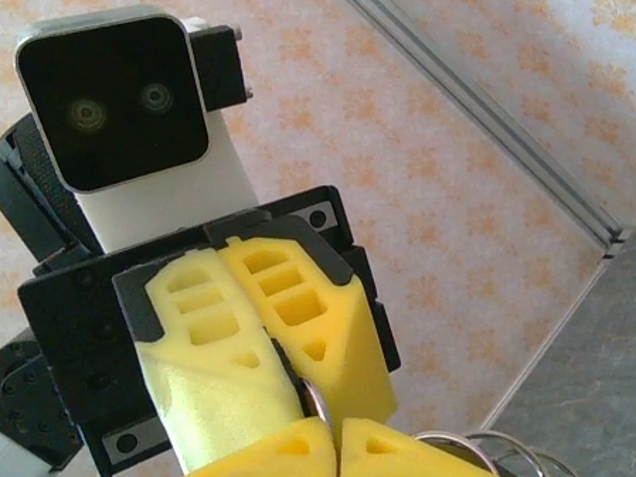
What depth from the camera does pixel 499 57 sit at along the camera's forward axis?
0.697 meters

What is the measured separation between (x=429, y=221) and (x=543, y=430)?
1.045 feet

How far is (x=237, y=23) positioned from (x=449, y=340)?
1.771ft

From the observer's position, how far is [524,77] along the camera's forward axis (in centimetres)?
69.4

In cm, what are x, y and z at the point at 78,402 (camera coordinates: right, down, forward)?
(-6.7, 4.6, 15.9)

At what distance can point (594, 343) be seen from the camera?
66.1cm

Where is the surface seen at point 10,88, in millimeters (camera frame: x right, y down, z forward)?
(-389, -190, 714)

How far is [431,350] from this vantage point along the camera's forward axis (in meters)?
0.802

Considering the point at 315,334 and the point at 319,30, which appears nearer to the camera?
the point at 315,334

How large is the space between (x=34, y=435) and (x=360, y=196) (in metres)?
0.578

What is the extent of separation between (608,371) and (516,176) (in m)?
0.327

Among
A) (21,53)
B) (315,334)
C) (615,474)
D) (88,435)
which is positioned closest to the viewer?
(315,334)

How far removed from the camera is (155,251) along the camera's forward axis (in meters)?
0.161

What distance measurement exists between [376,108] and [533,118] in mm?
220

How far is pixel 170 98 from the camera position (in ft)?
0.501

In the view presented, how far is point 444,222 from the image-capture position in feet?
2.642

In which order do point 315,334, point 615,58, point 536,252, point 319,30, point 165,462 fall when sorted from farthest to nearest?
1. point 536,252
2. point 319,30
3. point 165,462
4. point 615,58
5. point 315,334

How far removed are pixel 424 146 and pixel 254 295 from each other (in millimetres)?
709

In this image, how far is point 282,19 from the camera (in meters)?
0.768

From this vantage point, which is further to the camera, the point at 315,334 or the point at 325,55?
the point at 325,55

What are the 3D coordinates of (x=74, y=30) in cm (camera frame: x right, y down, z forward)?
(-5.9, -5.0, 13.6)

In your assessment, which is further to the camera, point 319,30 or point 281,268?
point 319,30

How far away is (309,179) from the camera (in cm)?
77.5
